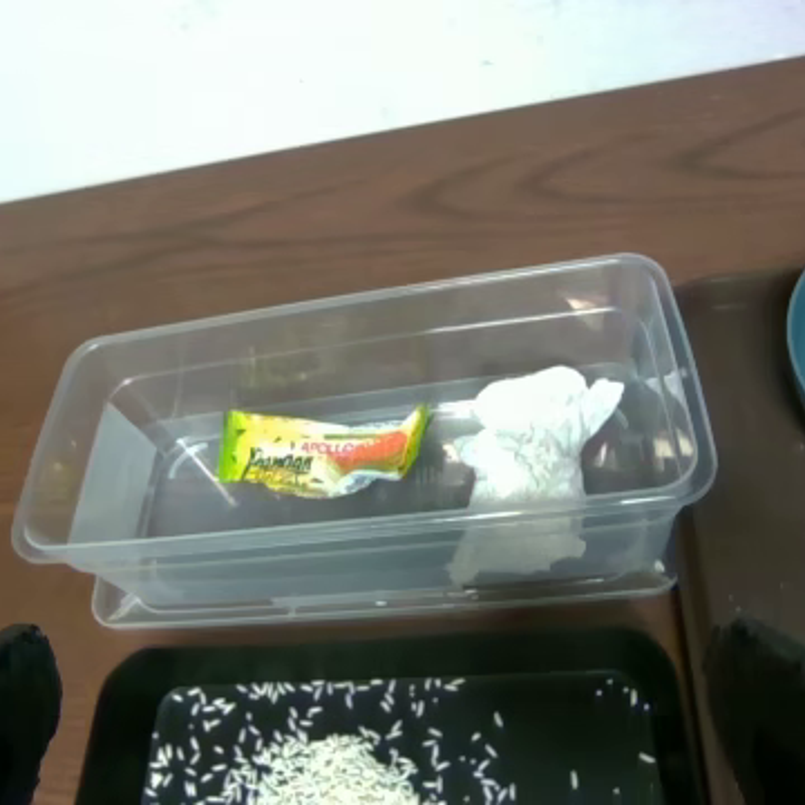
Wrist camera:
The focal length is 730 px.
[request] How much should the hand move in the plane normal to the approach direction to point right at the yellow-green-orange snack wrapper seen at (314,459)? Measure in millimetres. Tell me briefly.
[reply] The gripper should go 36 millimetres left and 142 millimetres down.
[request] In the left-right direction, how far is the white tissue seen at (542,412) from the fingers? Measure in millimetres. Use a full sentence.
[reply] I need to move sideways to line up with the white tissue seen at (542,412), and the move is 89 millimetres right.
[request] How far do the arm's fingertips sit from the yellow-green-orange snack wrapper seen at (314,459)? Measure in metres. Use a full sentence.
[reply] The Euclidean distance from the gripper fingertips to the yellow-green-orange snack wrapper seen at (314,459) is 0.328 metres.
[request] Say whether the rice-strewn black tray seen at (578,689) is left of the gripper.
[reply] no
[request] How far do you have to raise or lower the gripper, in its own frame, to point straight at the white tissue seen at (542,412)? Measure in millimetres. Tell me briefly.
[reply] Shift 103 millimetres down.
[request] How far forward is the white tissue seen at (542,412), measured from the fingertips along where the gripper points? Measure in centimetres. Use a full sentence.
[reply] The along-axis distance from the fingertips to the white tissue seen at (542,412) works out to 27.8 centimetres.
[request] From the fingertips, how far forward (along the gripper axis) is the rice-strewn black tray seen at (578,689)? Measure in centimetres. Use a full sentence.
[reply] Along the tool axis, the rice-strewn black tray seen at (578,689) sits beyond the tool tip by 17.6 centimetres.
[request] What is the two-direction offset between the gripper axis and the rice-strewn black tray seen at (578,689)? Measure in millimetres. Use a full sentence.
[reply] It's 95 millimetres right and 198 millimetres down in the gripper's frame.
